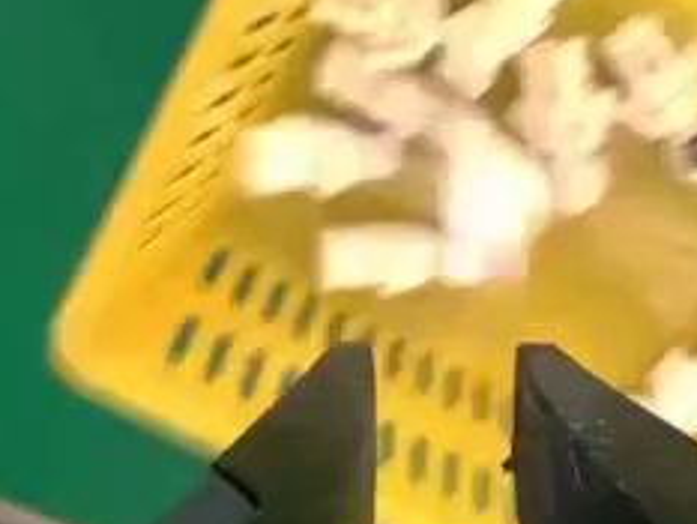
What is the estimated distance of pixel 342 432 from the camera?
0.272ft

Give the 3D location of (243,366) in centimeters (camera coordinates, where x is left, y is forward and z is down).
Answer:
(1.9, 18.2, 1.9)

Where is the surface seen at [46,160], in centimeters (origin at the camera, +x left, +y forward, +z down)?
(6.3, 20.6, -2.1)

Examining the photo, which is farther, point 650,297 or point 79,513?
point 79,513

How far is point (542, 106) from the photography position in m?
0.183

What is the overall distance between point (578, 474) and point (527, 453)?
0.051 ft

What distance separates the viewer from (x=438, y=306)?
8.41 inches

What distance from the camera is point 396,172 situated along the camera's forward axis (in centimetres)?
19.4

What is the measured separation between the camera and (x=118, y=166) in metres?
0.206

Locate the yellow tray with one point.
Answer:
[204, 202]

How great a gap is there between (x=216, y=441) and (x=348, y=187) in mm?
63

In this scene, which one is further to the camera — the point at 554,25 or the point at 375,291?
the point at 375,291

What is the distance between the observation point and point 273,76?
183mm

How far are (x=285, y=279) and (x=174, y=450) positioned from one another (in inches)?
2.18

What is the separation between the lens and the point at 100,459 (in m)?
0.235

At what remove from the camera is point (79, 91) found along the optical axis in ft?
0.657

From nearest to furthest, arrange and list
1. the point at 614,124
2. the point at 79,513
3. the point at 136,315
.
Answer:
the point at 136,315
the point at 614,124
the point at 79,513

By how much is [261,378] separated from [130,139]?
0.059 meters
